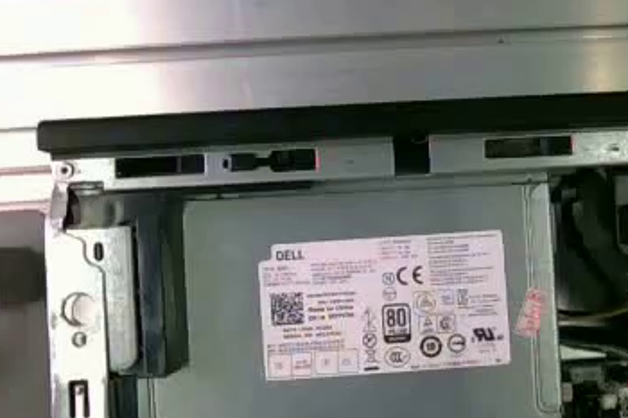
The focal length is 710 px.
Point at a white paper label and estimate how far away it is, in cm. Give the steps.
Position in the image: (386, 304)
Opposite edges: (260, 313), (506, 297)
Span in pixels = √((506 − 260)² + (313 − 297)²) = 247 px
Actual span ≈ 7.7 cm
Depth = focal length × actual span ÷ span in pixels = 710 × 7.7 ÷ 247 = 22.1 cm
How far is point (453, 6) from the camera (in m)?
0.388
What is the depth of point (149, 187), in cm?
21.4
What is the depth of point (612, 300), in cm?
37.7
